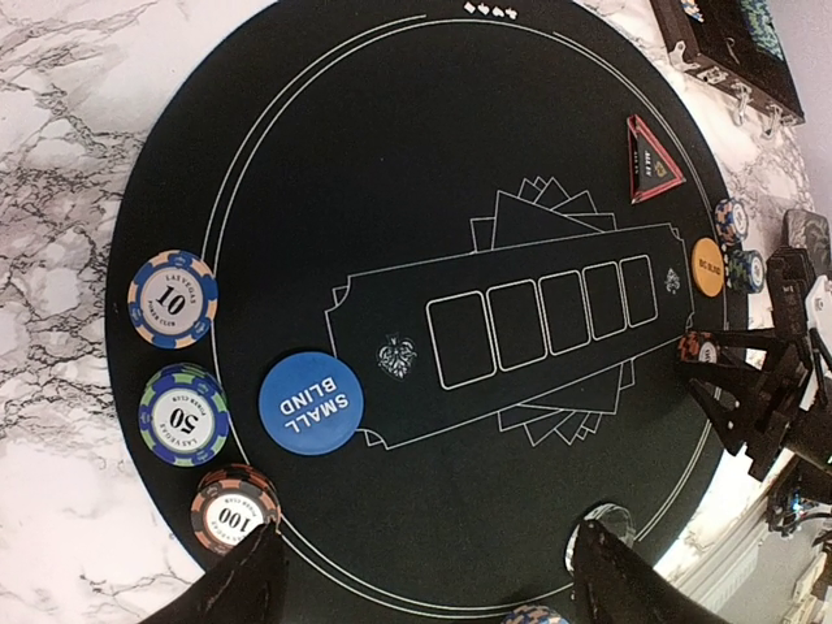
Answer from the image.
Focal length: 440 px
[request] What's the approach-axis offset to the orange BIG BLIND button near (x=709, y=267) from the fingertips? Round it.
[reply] 24 cm
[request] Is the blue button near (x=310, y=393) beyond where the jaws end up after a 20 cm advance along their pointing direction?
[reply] No
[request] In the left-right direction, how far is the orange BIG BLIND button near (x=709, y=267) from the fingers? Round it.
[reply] Right: 23 cm
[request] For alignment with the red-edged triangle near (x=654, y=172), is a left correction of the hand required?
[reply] No
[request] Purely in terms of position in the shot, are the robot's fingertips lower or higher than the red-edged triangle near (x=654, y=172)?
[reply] Lower
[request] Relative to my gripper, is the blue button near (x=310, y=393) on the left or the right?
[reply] Left
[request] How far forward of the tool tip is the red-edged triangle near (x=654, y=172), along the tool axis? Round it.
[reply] 24 cm
